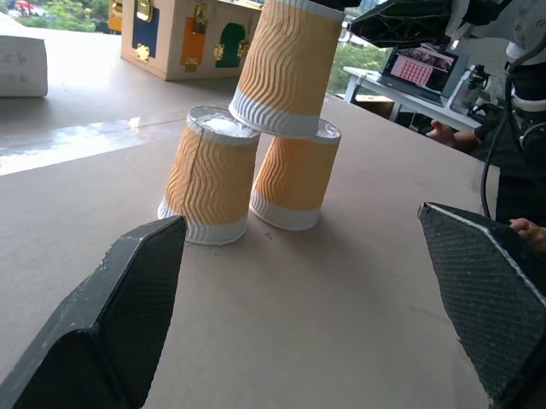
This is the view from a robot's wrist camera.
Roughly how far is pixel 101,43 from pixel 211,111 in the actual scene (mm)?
About 497 mm apart.
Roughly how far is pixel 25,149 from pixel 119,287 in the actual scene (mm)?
About 295 mm apart.
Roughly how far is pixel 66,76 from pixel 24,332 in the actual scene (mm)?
About 395 mm apart.
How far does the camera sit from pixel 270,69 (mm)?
Approximately 222 mm.
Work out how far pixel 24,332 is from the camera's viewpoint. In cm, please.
Looks like 16.1 cm.
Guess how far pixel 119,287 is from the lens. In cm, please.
Roughly 6.2 cm from the viewpoint.
